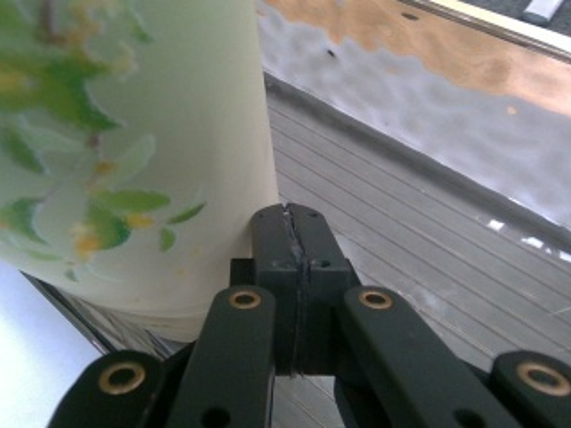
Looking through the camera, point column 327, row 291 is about 3.2 in away.
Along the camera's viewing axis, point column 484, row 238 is 7.1 in out.
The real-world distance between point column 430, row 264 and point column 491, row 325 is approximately 1.3 in.
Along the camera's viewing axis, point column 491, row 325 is 6.5 in out.
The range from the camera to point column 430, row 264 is 7.0 in.
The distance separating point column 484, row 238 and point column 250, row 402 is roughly 6.4 in.
